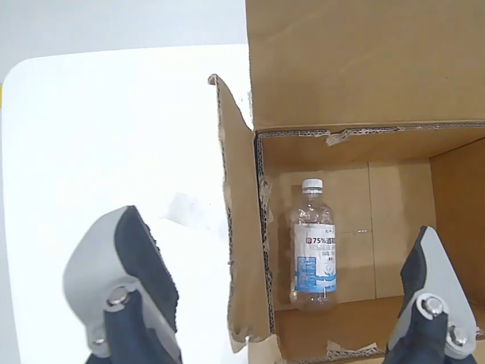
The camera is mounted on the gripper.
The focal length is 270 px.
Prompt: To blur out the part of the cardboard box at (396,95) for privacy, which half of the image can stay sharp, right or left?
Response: left

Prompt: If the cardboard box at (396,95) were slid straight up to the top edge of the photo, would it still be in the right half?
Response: yes

